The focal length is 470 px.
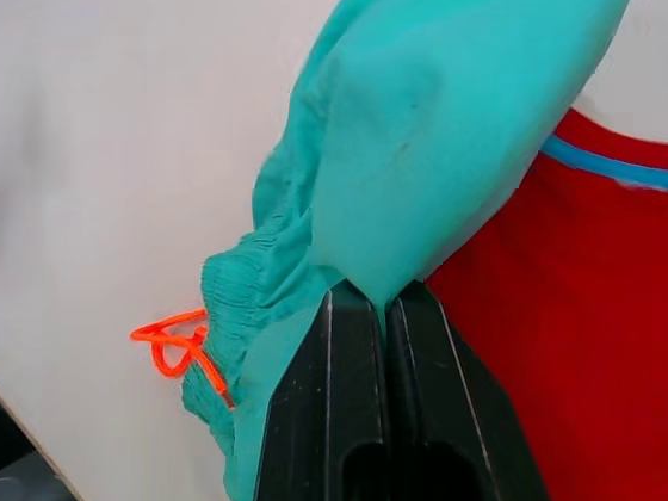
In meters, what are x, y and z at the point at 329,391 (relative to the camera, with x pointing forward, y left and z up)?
(0.063, 0.000, -0.019)

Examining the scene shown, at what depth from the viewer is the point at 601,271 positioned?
173 mm

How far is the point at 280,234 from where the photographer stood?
0.159m

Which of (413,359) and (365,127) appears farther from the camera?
(365,127)

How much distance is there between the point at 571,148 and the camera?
0.609 feet

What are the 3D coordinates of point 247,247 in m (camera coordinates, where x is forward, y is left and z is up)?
(0.171, 0.031, 0.001)

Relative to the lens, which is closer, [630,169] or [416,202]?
[416,202]

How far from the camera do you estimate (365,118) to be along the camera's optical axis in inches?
3.94

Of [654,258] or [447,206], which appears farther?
[654,258]

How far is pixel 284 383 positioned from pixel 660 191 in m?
0.170

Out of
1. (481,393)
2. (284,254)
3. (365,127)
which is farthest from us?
(284,254)

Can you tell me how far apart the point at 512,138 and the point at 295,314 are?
82 millimetres

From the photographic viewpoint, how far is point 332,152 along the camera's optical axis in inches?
4.32

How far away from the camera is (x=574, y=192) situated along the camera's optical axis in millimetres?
182

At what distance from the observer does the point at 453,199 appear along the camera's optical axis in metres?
0.083

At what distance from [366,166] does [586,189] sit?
0.413 ft

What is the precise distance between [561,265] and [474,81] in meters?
0.120

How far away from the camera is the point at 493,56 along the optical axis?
85mm

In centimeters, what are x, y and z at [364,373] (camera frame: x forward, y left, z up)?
(6.5, -0.4, -1.7)

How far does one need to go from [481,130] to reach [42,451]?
349 mm

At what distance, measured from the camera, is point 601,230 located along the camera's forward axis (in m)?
0.176

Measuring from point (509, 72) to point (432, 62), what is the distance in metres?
0.015

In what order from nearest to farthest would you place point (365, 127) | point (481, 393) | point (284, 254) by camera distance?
point (481, 393) < point (365, 127) < point (284, 254)
